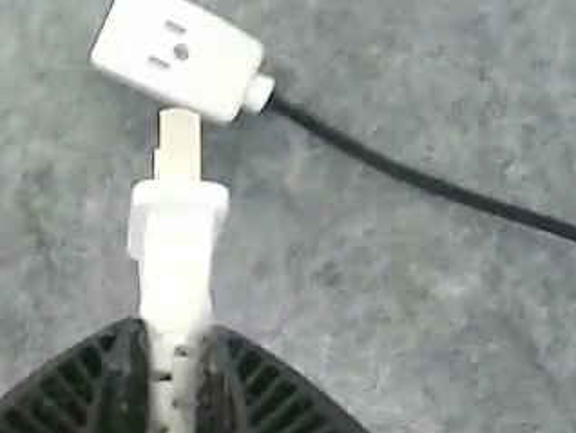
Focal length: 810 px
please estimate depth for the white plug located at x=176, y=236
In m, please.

0.143 m

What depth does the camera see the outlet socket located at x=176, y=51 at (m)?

0.256 m

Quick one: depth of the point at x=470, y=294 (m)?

0.292 m

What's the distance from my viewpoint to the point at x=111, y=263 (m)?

0.272 m

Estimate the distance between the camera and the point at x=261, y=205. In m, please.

0.279 m

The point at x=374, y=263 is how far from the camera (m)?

0.286 m

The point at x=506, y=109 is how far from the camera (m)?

0.291 m

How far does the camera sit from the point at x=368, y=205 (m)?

0.285 m

